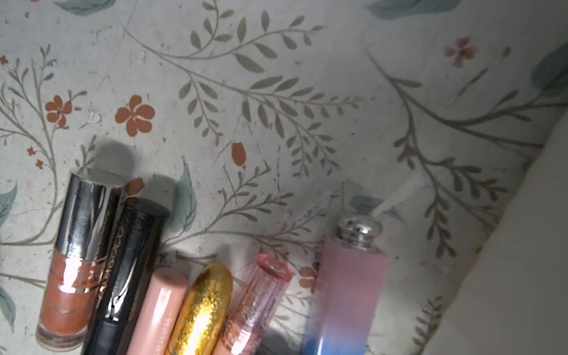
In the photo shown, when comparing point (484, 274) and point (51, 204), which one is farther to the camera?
point (484, 274)

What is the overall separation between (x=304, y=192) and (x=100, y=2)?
0.116m

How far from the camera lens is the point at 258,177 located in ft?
0.458

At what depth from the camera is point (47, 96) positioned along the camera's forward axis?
123 mm

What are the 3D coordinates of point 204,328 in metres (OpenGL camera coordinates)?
(-0.035, -0.062, -0.128)

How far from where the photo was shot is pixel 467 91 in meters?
0.148

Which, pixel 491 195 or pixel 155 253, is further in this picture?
pixel 491 195

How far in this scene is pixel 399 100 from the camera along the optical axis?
145mm

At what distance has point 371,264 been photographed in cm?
13.1

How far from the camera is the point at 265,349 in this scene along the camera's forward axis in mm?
148

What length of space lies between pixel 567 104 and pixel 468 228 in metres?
0.057

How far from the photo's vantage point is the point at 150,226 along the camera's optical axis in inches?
4.70

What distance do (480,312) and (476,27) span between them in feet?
0.342

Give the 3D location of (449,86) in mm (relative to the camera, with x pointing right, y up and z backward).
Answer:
(63, 33, -147)

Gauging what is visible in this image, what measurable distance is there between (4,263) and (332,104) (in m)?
0.172

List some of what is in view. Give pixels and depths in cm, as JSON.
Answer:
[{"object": "black tube", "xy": [123, 292], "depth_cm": 11.9}, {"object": "gold glitter lipstick", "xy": [194, 339], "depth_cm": 12.7}, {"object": "orange gloss bottle", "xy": [75, 268], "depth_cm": 11.4}, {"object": "pale pink tube", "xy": [150, 316], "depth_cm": 12.5}]

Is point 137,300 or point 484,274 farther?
point 484,274

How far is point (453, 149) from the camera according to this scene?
0.491ft
